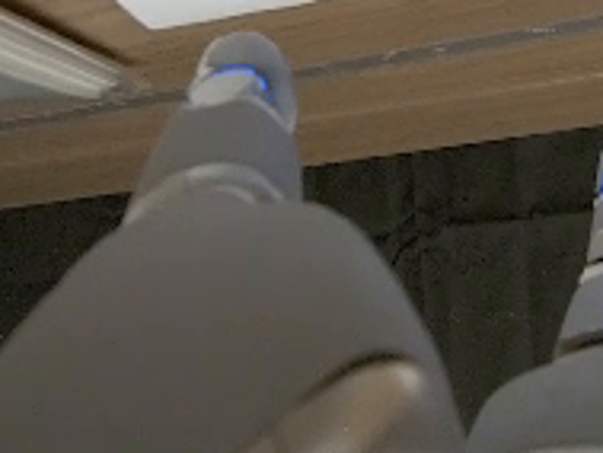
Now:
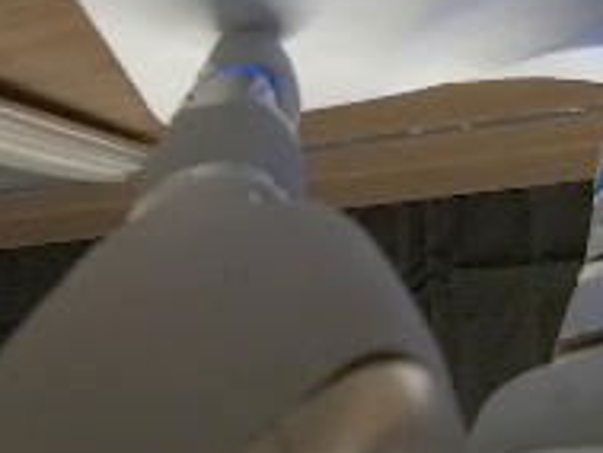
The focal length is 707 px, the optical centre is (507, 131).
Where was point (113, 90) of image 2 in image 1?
out of view
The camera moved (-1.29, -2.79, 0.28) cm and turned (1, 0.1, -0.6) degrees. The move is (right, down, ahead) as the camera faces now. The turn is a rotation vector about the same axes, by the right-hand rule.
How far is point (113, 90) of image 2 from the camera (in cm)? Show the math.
In image 1: out of view, so can't triangulate
Depth ≈ 22.8 cm
